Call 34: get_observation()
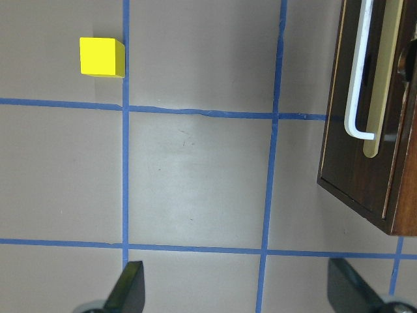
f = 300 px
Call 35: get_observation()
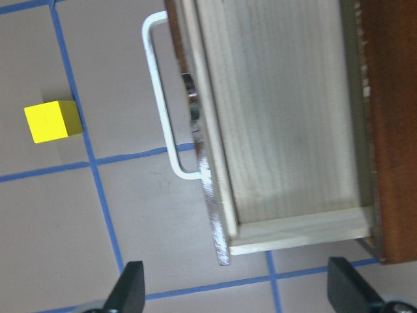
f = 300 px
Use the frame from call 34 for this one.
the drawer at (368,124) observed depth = 34.7 centimetres.
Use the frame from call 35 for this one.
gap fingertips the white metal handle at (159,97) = 32.7 centimetres.
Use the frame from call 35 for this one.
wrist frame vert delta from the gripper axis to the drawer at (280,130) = Up by 6.7 centimetres.
